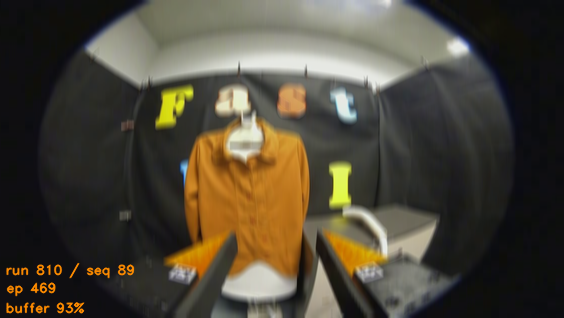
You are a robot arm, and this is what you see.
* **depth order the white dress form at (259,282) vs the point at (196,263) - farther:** the white dress form at (259,282)
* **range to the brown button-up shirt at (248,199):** 20.5 in
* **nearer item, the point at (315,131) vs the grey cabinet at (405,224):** the grey cabinet at (405,224)
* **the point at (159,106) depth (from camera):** 32.1 in
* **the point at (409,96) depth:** 34.7 in
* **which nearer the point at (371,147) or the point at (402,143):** the point at (402,143)
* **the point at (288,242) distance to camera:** 19.3 in
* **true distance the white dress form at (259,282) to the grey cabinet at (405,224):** 23.8 in
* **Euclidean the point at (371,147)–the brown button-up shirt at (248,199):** 40.0 in
